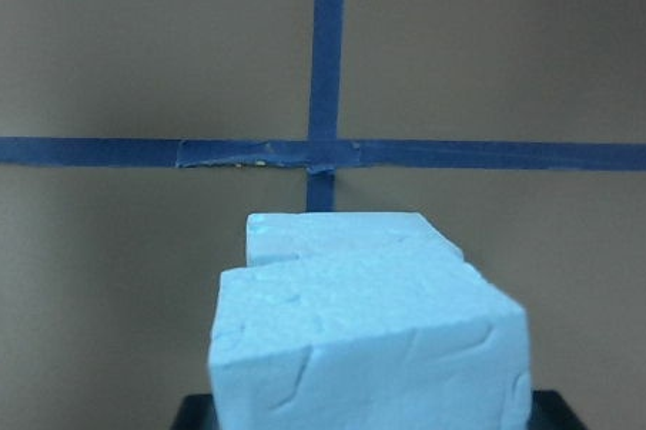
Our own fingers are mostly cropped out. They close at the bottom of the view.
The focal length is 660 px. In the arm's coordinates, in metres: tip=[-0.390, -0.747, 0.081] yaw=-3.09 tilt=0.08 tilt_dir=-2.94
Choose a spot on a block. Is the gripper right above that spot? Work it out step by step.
Block: at (368, 369)
Where the gripper would land: (368, 420)
Gap right in the picture ≈ -0.004 m
Gap up in the picture ≈ 0.024 m
Picture right, in the arm's axes = (cos(yaw), sin(yaw)) = (cos(-3.09), sin(-3.09)) = (-0.999, -0.052)
Picture up, in the arm's axes = (-sin(yaw), cos(yaw)) = (0.052, -0.999)
Move = gap right × picture right + gap up × picture up = -0.004 × (-0.999, -0.052) + 0.024 × (0.052, -0.999) = (0.005, -0.024) m
Target = tip + move = (-0.390, -0.747) + (0.005, -0.024) = (-0.385, -0.771) m
Length of the move = √(0.005² + (-0.024)²) = 0.025 m
Lined up (within 0.02 m)? 0.025 ≥ 0.02, so no
